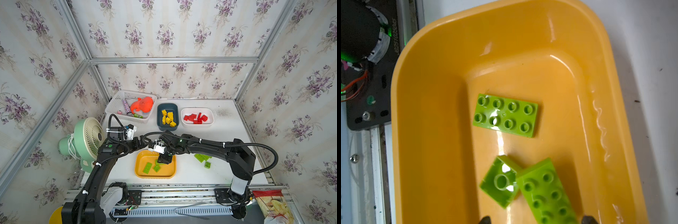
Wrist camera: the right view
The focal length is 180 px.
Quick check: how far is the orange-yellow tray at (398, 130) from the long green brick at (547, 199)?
4.9 inches
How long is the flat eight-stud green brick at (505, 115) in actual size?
2.5 inches
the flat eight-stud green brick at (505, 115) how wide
1.3 inches
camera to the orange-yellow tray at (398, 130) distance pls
5.2 inches
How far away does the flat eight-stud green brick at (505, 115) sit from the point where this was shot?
7.0 inches
